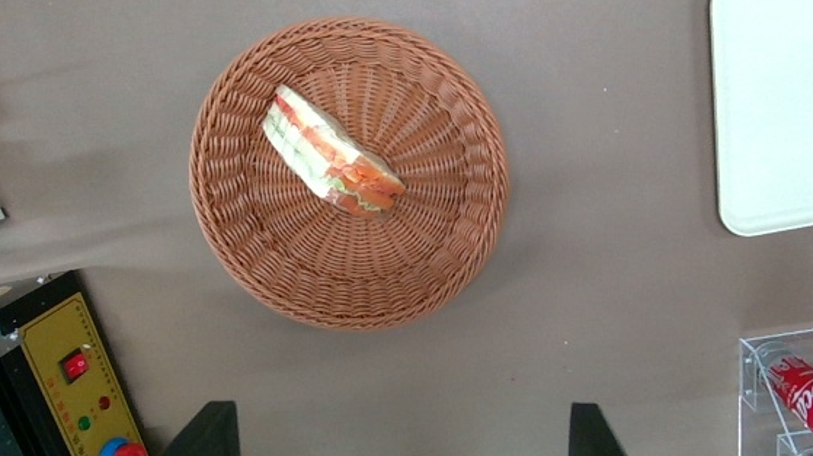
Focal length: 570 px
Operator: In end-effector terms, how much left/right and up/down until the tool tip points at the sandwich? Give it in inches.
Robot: Translate 3.3 inches to the left and 2.6 inches up.
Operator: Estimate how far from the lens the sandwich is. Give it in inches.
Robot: The sandwich sits about 18.0 inches away.
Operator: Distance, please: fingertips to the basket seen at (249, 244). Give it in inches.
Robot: 17.2 inches from the fingertips.
